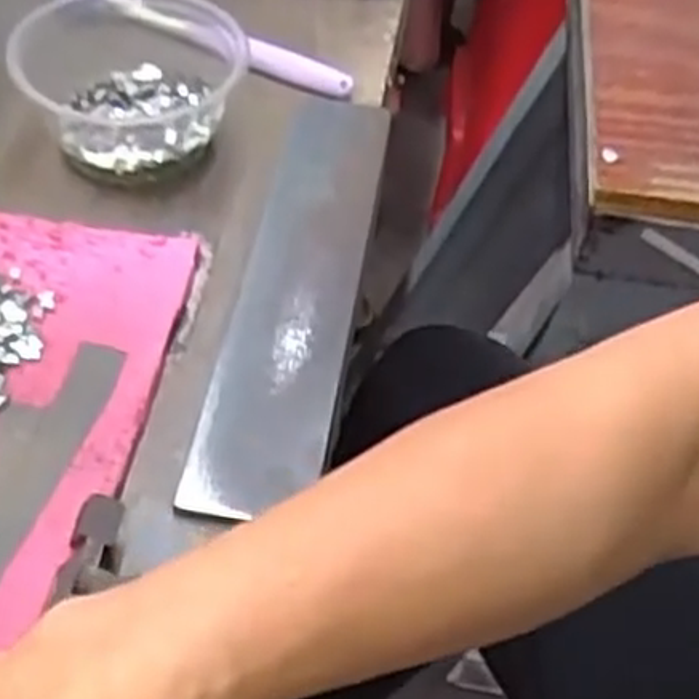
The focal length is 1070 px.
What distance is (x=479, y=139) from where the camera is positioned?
1518 millimetres

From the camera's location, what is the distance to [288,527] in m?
0.309

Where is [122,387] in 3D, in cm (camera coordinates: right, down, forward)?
(-8.7, 1.5, 40.7)

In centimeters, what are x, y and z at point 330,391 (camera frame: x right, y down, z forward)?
(-0.8, 1.6, 42.3)

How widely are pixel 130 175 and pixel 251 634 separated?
0.892 feet

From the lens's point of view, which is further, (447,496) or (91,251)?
(91,251)

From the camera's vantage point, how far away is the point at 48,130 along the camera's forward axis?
48.6cm

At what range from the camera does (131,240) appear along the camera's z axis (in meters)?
0.455

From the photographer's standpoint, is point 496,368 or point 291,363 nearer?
point 291,363

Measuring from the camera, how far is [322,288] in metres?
0.455

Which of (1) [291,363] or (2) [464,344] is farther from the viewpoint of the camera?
(2) [464,344]

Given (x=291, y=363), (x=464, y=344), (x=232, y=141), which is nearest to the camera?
(x=291, y=363)

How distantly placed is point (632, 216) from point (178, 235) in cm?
26.4

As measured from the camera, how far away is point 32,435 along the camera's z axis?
1.278 feet

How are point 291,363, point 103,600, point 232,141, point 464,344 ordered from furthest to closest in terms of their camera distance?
point 464,344 → point 232,141 → point 291,363 → point 103,600

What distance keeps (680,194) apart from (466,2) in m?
1.366

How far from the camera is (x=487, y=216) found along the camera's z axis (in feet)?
3.060

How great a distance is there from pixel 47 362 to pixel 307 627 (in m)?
0.176

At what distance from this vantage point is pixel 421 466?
12.51 inches

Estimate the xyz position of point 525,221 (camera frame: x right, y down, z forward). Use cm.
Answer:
(15.5, -11.3, 94.6)

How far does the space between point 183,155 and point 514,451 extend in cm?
24.5

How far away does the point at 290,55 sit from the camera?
552 millimetres

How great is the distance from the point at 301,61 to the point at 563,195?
42.1cm
